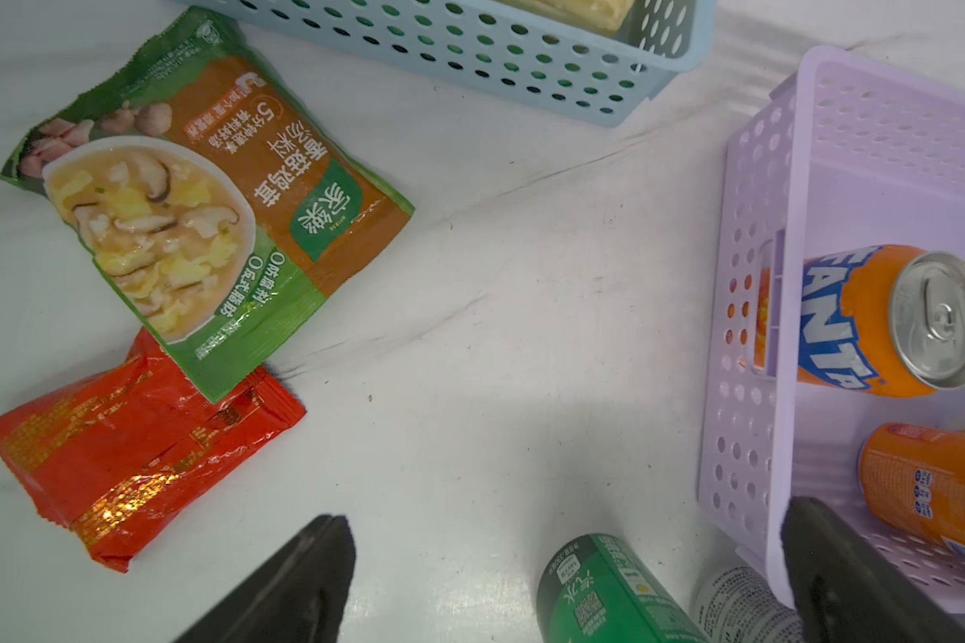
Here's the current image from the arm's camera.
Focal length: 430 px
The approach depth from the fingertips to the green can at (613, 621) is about four centimetres.
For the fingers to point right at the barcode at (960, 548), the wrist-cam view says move down.
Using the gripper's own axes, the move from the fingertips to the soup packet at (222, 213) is fifteen centimetres to the left, two centimetres up and fourteen centimetres forward.
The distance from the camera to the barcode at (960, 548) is twenty-three centimetres.
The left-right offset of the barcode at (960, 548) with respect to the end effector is twenty-two centimetres to the right.
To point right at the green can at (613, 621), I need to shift three centimetres to the right and eleven centimetres down.
